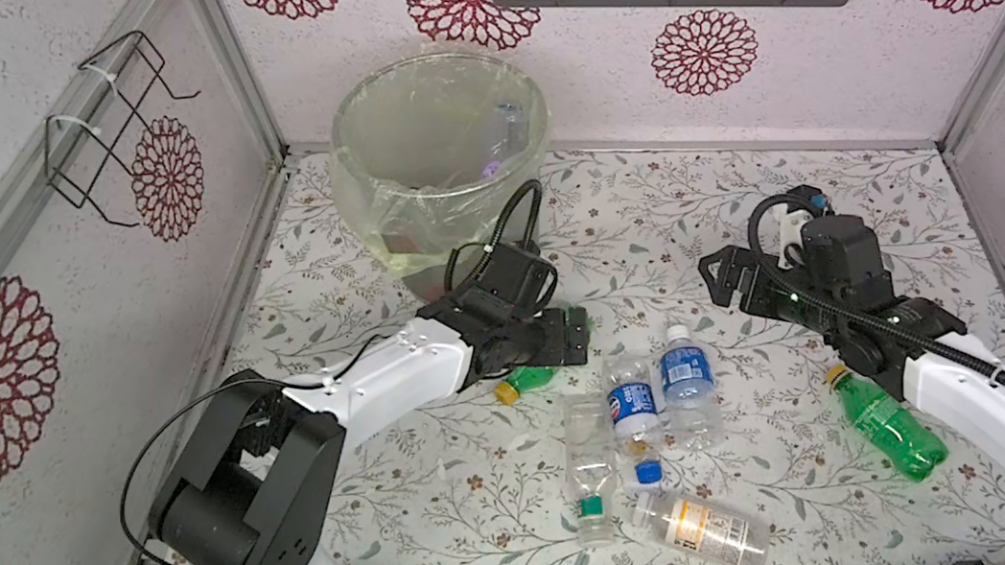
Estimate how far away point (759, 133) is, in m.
1.27
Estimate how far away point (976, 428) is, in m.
0.53
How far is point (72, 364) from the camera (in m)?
0.79
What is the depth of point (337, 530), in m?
0.84
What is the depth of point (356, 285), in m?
1.05
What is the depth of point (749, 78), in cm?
118.8
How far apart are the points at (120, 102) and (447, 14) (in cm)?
45.6
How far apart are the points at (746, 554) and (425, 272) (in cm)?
49.5
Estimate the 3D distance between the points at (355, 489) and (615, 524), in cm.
31.8
